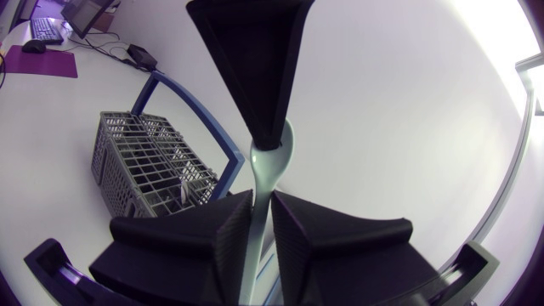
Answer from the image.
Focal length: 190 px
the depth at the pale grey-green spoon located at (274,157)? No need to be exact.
11 cm.
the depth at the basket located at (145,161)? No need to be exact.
22 cm.
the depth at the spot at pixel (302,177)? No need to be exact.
73 cm.
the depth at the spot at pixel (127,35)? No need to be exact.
108 cm.
